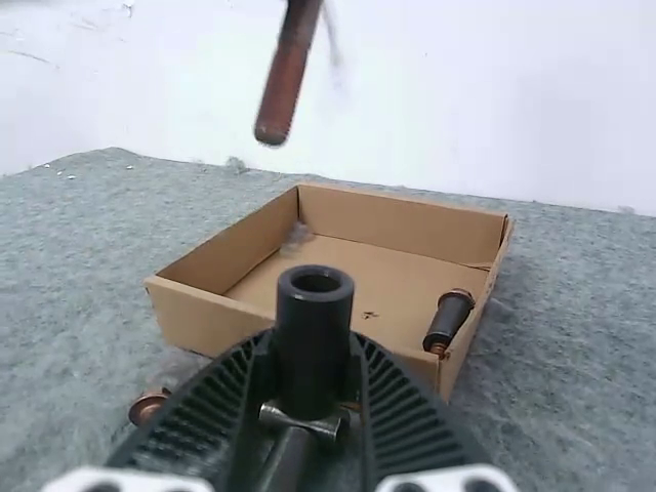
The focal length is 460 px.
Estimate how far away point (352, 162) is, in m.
0.472
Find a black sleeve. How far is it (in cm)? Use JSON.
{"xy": [314, 308], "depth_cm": 10.4}
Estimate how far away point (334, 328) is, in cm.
10.8
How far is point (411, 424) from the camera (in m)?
0.088
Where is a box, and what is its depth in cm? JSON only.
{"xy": [200, 308], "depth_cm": 21.3}
